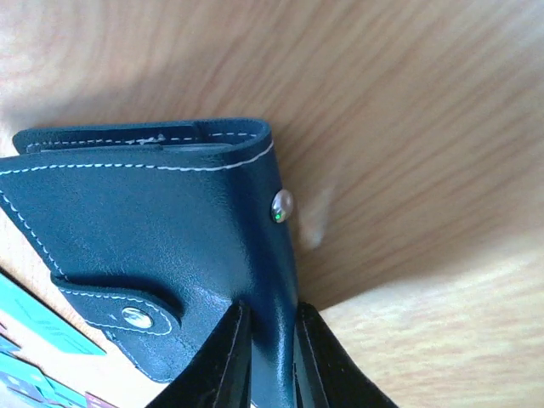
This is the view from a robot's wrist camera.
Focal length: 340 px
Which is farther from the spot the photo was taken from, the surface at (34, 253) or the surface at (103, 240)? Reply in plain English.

The surface at (34, 253).

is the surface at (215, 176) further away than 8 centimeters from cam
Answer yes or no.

No

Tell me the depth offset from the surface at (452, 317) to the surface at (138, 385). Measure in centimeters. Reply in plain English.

13.0 centimeters, approximately.

